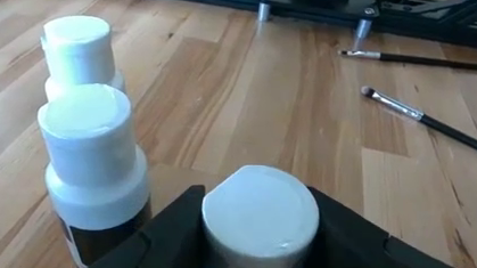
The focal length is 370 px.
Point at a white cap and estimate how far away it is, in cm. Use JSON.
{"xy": [75, 39], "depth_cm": 14.0}
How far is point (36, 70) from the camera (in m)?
0.30
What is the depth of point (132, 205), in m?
0.12
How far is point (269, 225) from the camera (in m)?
0.08
